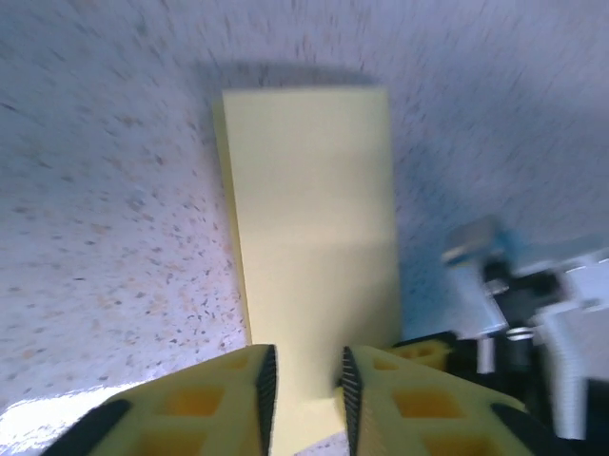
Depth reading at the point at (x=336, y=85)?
about 19.8 cm

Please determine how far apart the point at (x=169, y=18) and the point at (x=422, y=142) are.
about 15.4 cm

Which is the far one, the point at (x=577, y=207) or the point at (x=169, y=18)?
the point at (x=577, y=207)

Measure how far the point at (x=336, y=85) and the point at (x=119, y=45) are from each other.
about 10.4 cm

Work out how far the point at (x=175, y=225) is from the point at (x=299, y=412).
about 12.1 cm

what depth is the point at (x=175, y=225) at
about 16.4 cm

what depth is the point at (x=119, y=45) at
about 14.8 cm

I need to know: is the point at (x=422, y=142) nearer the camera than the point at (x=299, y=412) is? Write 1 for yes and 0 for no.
0

